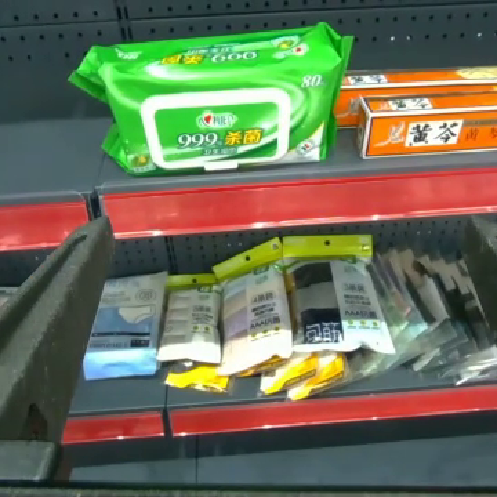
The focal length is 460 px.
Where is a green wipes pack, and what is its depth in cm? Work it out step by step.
Pixel: (218, 98)
Opposite edges: (208, 38), (222, 168)
Apparent size = √((222 - 208)² + (168 - 38)²) = 131 px
Real size ≈ 10.5 cm
Distance from the camera = focal length × real size / apparent size = 460 × 10.5 / 131 = 36.9 cm
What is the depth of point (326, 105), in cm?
36.5
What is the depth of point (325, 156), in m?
0.41
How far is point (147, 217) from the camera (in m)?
0.40
